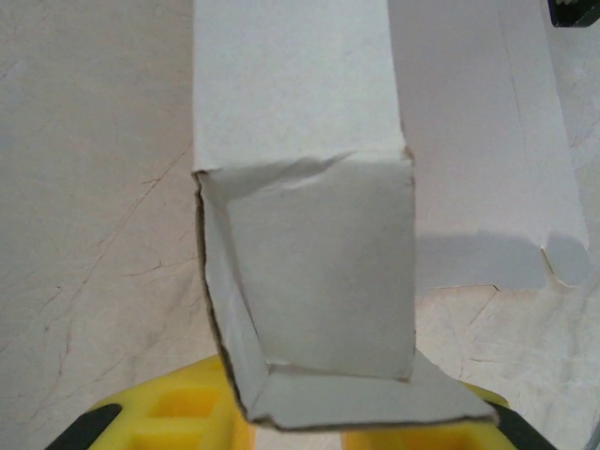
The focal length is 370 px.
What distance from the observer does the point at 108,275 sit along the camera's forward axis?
15.7 cm

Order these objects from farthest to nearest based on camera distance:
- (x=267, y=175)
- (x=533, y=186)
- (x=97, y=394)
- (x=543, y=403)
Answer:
(x=533, y=186) > (x=543, y=403) > (x=97, y=394) > (x=267, y=175)

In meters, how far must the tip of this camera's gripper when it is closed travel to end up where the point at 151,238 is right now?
0.100

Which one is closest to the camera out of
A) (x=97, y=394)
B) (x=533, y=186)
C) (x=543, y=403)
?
(x=97, y=394)

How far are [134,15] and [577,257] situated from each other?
0.283 metres

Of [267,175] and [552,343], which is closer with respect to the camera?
[267,175]

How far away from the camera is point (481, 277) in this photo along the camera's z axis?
0.660 feet

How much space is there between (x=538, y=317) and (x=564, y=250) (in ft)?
0.152

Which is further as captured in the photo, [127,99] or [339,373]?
[127,99]

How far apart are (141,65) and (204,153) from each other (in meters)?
0.156

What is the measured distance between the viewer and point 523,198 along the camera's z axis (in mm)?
219

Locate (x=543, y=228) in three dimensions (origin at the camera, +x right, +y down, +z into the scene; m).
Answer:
(0.149, 0.001, 0.218)

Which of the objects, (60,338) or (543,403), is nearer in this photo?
(60,338)

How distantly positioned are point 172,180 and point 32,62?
0.269ft

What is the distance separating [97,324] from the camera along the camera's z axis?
15.2 cm

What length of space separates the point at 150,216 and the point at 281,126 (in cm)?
13.2

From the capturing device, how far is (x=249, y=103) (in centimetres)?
5.2

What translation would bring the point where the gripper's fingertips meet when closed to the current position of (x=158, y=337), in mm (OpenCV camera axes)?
(-59, 12, 64)

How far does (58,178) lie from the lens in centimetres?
15.9

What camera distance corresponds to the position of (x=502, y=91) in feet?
0.756

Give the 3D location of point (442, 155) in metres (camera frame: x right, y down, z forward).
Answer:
(0.084, -0.041, 0.210)

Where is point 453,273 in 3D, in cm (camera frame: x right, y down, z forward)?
(8.5, 2.5, 19.7)

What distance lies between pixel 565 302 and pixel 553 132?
0.107 m

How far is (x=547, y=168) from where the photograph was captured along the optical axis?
228 millimetres

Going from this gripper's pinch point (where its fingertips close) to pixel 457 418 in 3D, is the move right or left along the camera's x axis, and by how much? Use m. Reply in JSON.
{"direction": "right", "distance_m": 0.025}

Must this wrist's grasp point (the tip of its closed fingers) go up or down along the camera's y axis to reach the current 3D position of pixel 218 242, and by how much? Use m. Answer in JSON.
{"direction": "up", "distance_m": 0.033}

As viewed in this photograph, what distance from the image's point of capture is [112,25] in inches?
6.98
